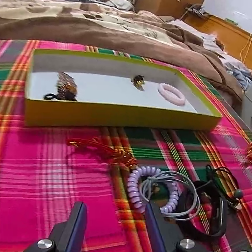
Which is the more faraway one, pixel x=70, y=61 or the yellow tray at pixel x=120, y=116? pixel x=70, y=61
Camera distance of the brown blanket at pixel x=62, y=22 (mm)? 730 millimetres
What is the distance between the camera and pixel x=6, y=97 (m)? 0.209 metres
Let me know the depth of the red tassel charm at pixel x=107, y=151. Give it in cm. 18.8 centimetres
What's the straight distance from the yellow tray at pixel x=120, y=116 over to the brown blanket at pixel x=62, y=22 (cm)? 72.4 centimetres
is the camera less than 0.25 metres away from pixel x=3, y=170 yes
